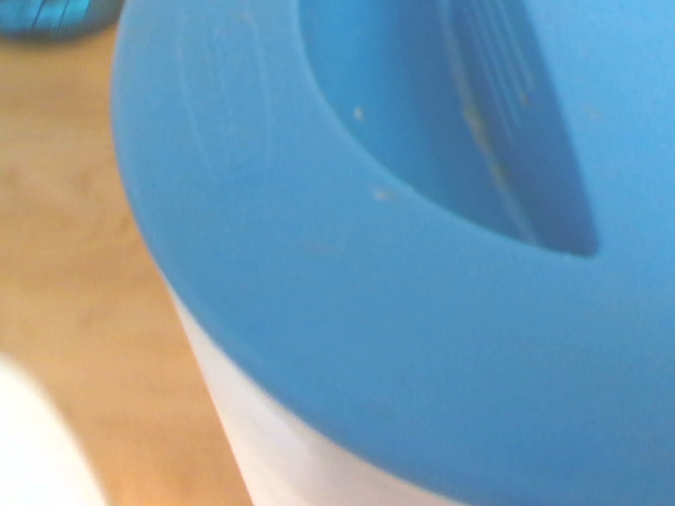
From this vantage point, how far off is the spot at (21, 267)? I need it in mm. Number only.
464
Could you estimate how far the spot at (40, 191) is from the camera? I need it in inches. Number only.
19.0
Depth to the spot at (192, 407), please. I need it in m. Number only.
0.433
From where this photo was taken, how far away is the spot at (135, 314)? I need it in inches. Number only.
17.8
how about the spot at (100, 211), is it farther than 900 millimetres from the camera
no
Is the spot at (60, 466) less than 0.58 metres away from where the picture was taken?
yes
